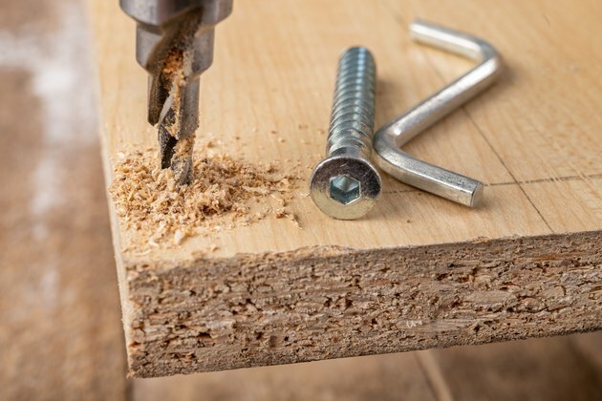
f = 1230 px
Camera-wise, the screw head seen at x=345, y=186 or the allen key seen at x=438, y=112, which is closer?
The screw head
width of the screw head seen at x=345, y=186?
1.0 centimetres
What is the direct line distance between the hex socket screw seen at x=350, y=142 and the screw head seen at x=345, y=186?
0.7 centimetres
